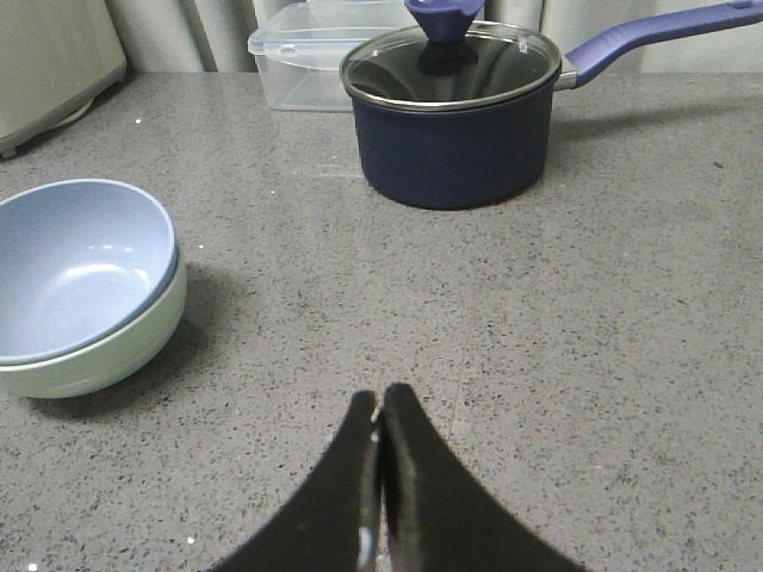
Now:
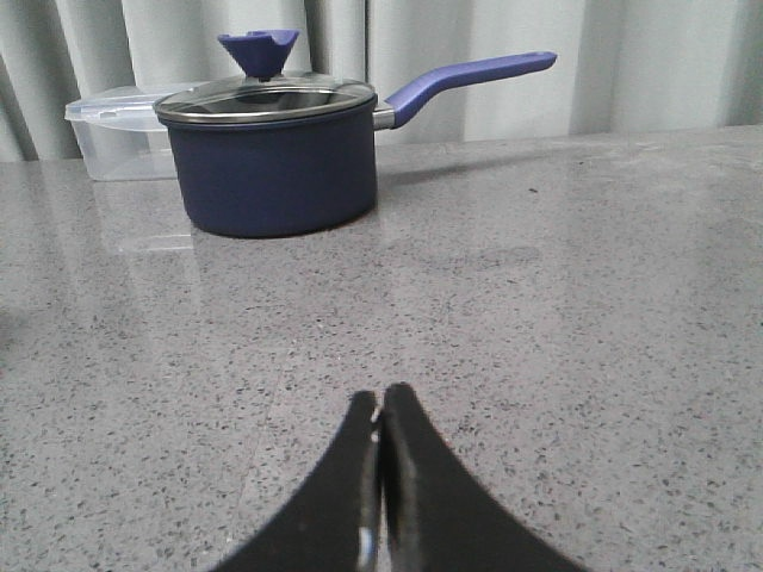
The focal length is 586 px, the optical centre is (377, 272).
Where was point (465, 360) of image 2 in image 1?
[627, 398]
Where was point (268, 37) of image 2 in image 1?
[458, 10]
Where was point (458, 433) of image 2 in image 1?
[616, 481]
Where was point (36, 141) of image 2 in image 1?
[214, 52]
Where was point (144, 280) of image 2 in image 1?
[333, 253]
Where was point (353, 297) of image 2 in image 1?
[521, 300]
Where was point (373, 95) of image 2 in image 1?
[556, 69]
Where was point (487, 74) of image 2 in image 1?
[688, 30]
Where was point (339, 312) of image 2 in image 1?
[508, 319]
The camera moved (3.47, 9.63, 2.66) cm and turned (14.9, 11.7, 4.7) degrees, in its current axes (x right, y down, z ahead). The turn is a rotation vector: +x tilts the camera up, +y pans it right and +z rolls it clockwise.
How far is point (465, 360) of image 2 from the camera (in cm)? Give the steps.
Match in image 1: (627, 398)
Lens distortion: small
With the camera's turn undone = (627, 398) rotated by (-14.9, -11.7, -4.7) degrees = (526, 539)
Parallax in y = 539 - 360 = 179 px
Pixels from centre = 539 - 272 = 267 px
Depth = (focal length * move down - pixels from centre * move ahead) / parallax = (586 * 9.63 - 267 * 2.66) / 179 = (5643.18 - 710.22) / 179 = 4932.96 / 179 = 27.6 cm
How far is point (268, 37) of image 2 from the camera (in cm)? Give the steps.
Match in image 1: (458, 10)
Lens distortion: small
With the camera's turn undone = (458, 10) rotated by (-14.9, -11.7, -4.7) degrees = (322, 178)
Parallax in y = 178 - 37 = 141 px
Pixels from centre = 178 - 272 = -94 px
Depth = (focal length * move down - pixels from centre * move ahead) / parallax = (586 * 9.63 - (-94) * 2.66) / 141 = (5643.18 - (-250.04)) / 141 = 5893.22 / 141 = 41.8 cm
